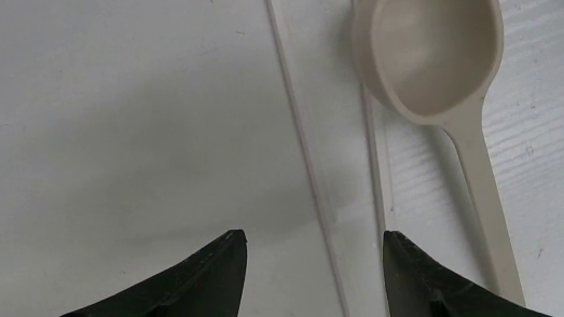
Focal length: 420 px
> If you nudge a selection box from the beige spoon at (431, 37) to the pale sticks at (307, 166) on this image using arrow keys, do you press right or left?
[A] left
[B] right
A
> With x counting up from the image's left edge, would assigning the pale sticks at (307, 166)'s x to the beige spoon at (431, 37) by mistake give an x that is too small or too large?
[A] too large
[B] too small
B
